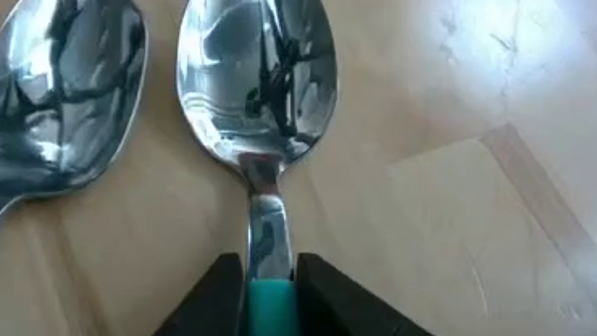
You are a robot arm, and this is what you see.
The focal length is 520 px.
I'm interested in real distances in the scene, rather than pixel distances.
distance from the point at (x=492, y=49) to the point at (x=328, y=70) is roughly 1.9 in
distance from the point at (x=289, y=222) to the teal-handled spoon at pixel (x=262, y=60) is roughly 1.4 in
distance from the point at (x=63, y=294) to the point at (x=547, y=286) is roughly 3.7 in
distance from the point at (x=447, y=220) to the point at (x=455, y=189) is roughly 0.3 in
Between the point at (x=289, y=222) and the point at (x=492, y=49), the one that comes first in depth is the point at (x=289, y=222).
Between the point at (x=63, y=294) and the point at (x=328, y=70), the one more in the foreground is the point at (x=63, y=294).
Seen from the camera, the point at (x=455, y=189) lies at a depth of 4.6 in.
